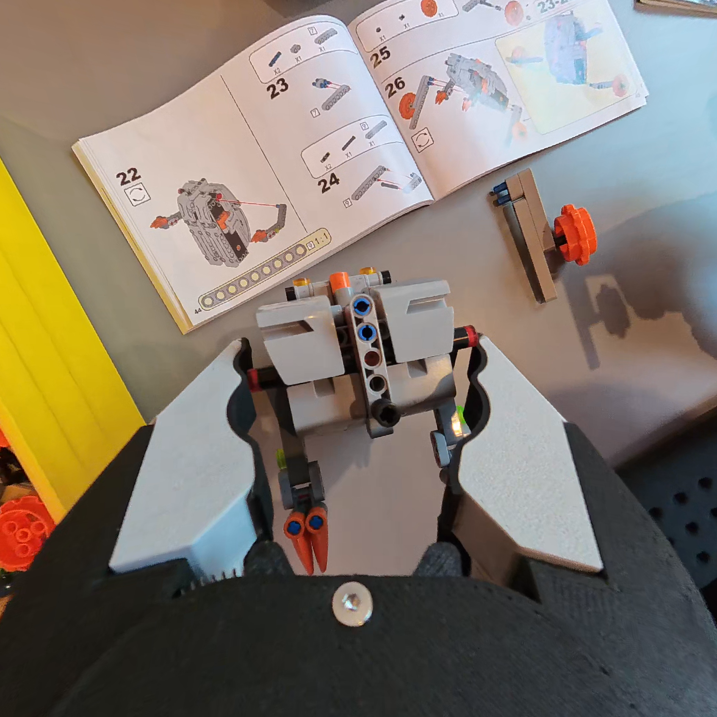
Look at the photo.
**Question:** How much distance separates the camera from the yellow bin seen at (x=22, y=311) in cm? Answer in JSON.
**Answer:** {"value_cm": 14.7}

**Question:** From where this photo was taken, how far away is the open instruction booklet seen at (x=308, y=136) in cm? Answer in JSON.
**Answer:** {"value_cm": 20.6}

**Question:** Give the depth of the grey table seen at (x=643, y=338) relative to the camera. (in cm) Answer in JSON.
**Answer:** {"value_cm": 24.9}

**Question:** What's the camera depth reading for the orange wheel seen at (x=574, y=234) in cm? Answer in JSON.
**Answer:** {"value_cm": 21.2}

**Question:** Between the black perforated board seen at (x=713, y=501) and the grey brick-built model seen at (x=348, y=347), which is further from where the shot was taken? Answer in JSON.
**Answer:** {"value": "black perforated board"}

**Question:** Point (x=328, y=80) is less than 40 cm from camera, true? Answer in JSON.
**Answer:** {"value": true}

